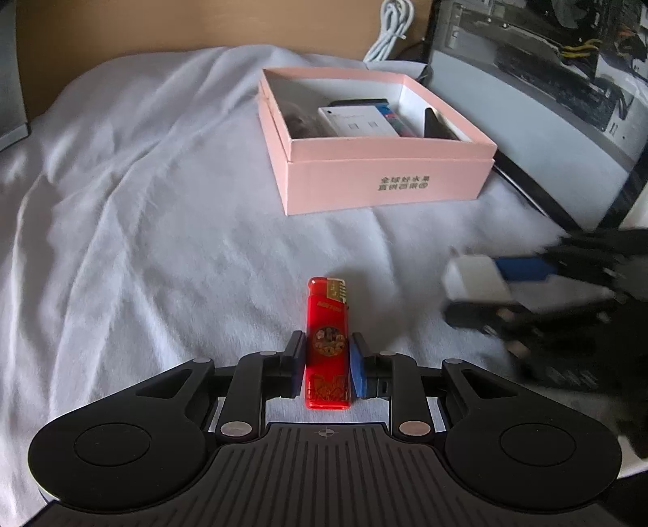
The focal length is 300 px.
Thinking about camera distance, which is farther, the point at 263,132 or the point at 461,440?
the point at 263,132

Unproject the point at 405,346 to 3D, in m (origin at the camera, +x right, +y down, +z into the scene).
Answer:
(0.048, 0.047, 0.174)

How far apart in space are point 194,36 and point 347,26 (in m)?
0.229

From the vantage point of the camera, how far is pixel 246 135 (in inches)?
12.48

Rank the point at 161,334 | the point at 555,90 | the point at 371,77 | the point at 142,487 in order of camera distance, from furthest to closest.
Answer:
the point at 371,77 → the point at 555,90 → the point at 161,334 → the point at 142,487

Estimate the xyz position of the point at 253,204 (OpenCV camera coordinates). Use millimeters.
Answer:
(-59, -53, 244)

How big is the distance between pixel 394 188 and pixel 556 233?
184 mm

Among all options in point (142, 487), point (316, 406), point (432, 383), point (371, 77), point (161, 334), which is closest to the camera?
point (142, 487)

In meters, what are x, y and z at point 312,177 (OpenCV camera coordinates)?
(-0.009, -0.066, 0.214)

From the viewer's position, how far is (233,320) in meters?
0.175

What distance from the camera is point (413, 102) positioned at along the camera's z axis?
0.344 m

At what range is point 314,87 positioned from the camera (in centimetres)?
32.9

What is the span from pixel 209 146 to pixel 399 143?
20.4cm

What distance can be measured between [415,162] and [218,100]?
277mm

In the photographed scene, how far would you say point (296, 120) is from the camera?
0.287 m

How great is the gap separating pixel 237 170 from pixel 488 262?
231 millimetres

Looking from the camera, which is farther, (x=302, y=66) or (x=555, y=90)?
(x=302, y=66)

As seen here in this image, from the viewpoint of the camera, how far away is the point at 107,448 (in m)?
0.044

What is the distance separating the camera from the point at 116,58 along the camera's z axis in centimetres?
25.0

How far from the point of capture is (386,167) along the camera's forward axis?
0.737ft

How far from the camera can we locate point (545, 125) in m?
0.236

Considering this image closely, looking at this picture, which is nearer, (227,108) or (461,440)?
(461,440)

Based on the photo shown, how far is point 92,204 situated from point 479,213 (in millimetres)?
376
